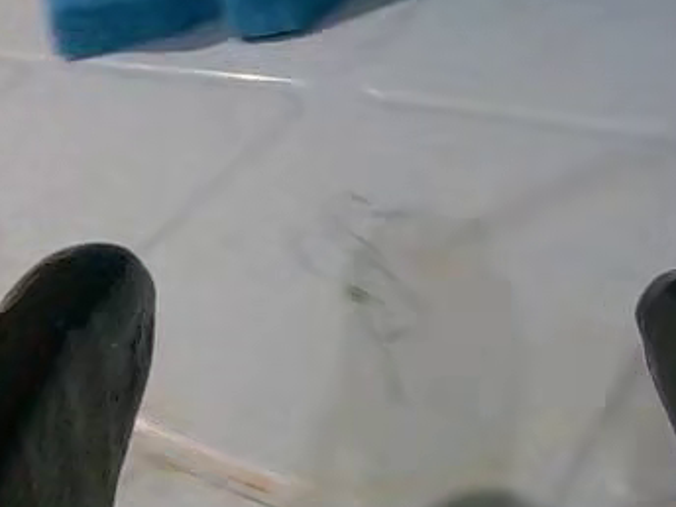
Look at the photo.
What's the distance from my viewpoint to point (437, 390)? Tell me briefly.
The distance between the lens and point (437, 390) is 142 millimeters.
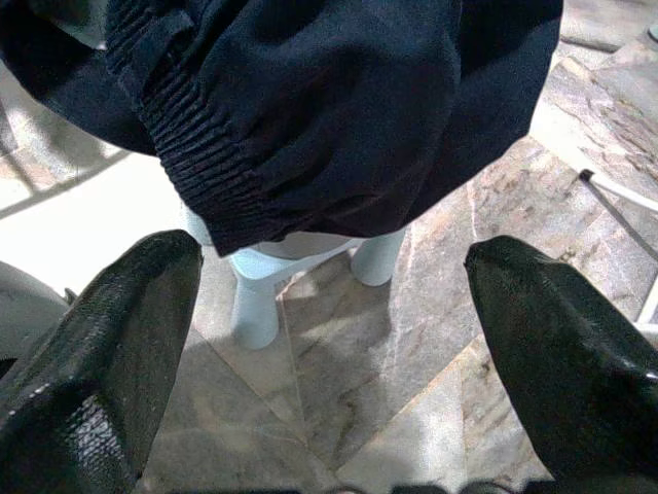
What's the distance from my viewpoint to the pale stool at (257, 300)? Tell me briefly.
The distance between the lens and the pale stool at (257, 300) is 598 millimeters.
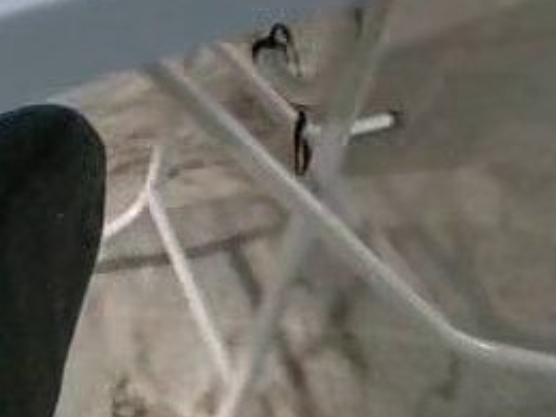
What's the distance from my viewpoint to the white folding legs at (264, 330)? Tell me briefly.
The distance between the lens and the white folding legs at (264, 330) is 822 millimeters.
